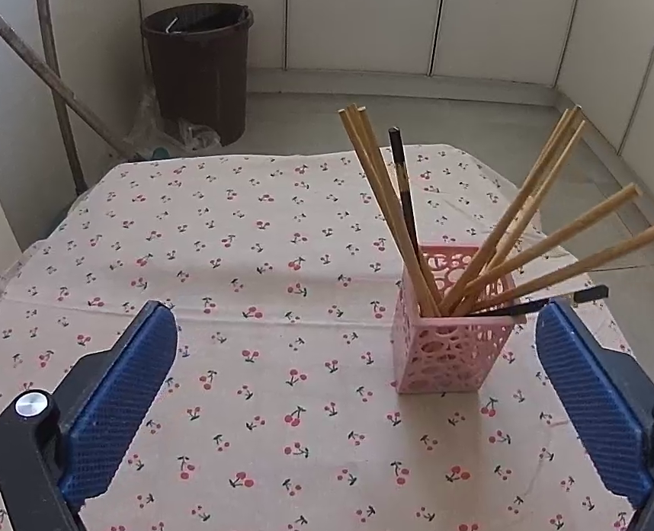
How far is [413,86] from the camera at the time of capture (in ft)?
4.051

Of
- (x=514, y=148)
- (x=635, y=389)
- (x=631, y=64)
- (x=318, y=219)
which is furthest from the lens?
(x=514, y=148)

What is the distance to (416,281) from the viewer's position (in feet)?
0.976

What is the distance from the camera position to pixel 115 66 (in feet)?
3.098

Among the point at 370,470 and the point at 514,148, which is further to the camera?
the point at 514,148

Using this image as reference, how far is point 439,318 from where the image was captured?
1.038 feet

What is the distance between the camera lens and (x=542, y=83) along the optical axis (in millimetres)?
1222

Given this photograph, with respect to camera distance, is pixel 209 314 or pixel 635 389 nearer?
pixel 635 389

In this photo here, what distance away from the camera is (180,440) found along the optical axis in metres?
0.324

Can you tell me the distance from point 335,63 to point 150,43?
1.679 ft

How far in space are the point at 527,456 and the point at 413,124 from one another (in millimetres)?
1002

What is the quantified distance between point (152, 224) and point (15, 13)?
17.00 inches

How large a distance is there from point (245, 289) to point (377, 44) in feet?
3.125

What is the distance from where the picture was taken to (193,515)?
28.4 centimetres

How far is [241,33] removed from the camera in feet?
2.947

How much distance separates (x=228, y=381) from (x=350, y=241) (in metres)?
0.190

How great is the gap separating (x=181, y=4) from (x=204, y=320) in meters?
0.979

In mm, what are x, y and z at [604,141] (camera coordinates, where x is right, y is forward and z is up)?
(717, 1034, 297)

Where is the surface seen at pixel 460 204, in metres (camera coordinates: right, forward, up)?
(0.151, 0.518, 0.067)

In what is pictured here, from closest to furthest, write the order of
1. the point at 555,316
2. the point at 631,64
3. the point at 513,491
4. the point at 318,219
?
the point at 555,316, the point at 513,491, the point at 318,219, the point at 631,64

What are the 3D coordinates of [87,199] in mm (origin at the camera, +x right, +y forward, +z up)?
(-291, 514, 69)

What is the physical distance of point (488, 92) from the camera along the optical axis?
1249 mm

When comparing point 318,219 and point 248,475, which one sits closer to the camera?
point 248,475
